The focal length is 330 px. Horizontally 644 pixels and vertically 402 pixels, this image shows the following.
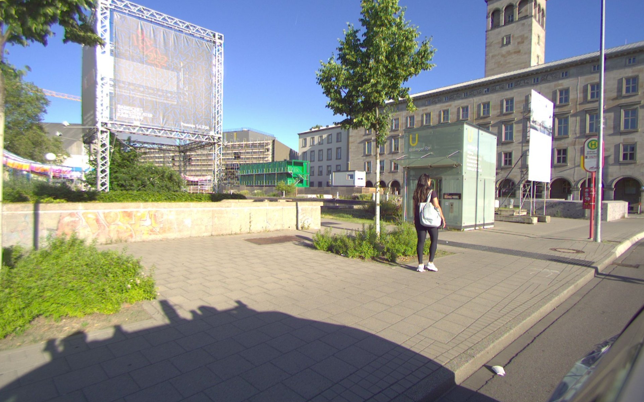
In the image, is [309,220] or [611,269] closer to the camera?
[611,269]

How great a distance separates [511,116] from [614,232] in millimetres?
46085

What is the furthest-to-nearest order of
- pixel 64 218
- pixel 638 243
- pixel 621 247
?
pixel 638 243
pixel 621 247
pixel 64 218

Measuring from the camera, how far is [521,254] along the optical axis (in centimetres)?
807

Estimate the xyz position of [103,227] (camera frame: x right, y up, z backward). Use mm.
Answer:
(-5028, -595, -7653)

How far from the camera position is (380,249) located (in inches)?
297

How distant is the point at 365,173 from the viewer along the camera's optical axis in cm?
6439

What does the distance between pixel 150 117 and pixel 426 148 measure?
39.4ft

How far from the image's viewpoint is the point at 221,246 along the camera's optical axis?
7.74 meters

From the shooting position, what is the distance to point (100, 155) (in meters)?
13.2

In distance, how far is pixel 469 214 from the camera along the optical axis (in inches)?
536

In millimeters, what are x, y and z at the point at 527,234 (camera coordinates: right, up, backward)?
(7603, -1187, -12501)

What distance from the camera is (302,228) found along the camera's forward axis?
1152cm

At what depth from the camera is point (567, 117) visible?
48.0 m

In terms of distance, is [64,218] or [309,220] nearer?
[64,218]

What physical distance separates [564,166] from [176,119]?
52723mm

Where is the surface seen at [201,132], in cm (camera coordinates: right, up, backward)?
(-670, 367, -1854)

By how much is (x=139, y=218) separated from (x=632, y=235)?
1641cm

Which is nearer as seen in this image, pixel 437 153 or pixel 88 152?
pixel 437 153

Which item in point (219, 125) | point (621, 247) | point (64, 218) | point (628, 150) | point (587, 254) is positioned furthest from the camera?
point (628, 150)

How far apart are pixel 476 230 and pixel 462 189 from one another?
63.8 inches

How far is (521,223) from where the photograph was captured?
16.6m

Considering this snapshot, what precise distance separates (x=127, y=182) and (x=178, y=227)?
7231 mm
